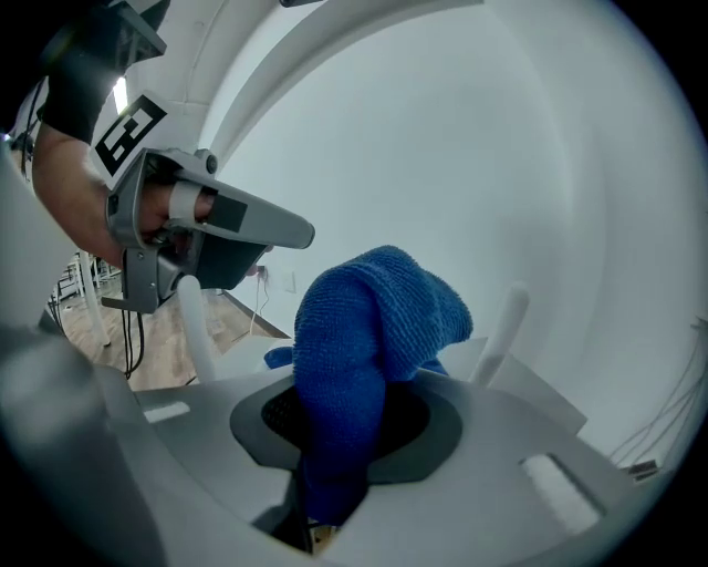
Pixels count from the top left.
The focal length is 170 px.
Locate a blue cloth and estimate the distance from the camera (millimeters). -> x=371, y=331, 55 mm
